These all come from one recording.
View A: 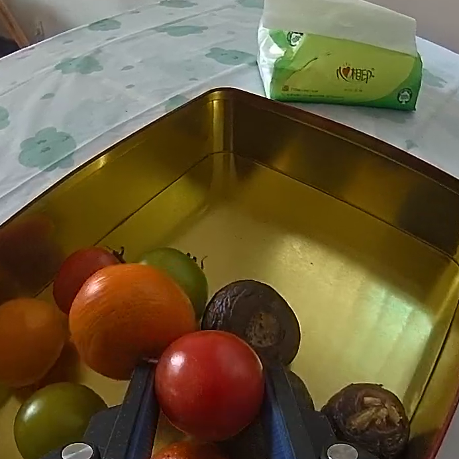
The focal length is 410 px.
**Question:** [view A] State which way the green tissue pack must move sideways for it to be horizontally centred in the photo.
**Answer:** left

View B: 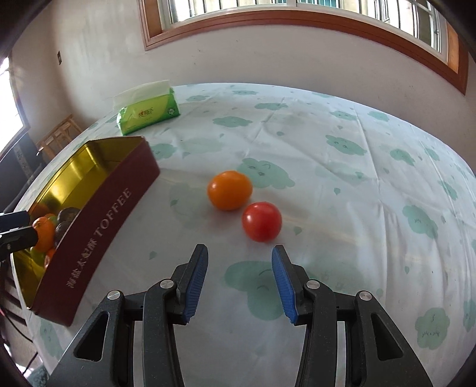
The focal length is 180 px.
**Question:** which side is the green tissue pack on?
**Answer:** left

